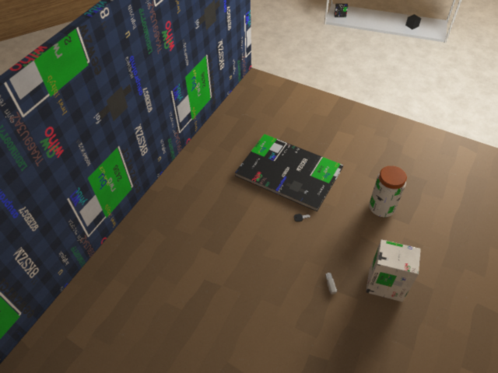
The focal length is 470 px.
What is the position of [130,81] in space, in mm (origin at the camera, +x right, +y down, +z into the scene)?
(-253, -223, 994)

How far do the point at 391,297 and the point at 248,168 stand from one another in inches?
18.95

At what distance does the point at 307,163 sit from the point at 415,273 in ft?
1.44

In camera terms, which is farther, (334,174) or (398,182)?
(334,174)

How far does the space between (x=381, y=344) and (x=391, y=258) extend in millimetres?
183

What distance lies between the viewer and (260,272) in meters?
1.06

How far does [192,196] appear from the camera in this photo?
3.943 feet

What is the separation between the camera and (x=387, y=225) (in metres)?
1.14

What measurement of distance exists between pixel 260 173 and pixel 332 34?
6.280 feet

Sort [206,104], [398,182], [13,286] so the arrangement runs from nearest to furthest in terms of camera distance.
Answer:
[13,286], [398,182], [206,104]

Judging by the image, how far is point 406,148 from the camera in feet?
4.24

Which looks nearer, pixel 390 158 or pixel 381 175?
pixel 381 175

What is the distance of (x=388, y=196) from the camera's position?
1.08 metres

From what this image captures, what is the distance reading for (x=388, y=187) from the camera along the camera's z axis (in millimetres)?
1061

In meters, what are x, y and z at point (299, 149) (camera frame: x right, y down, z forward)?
(0.140, -0.101, 1.277)

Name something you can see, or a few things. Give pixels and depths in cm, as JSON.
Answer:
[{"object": "box", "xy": [393, 270], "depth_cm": 92.9}, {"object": "jar", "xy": [387, 191], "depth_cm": 106.8}]

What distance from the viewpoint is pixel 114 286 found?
1.05 metres

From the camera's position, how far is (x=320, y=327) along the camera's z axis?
98.2 centimetres
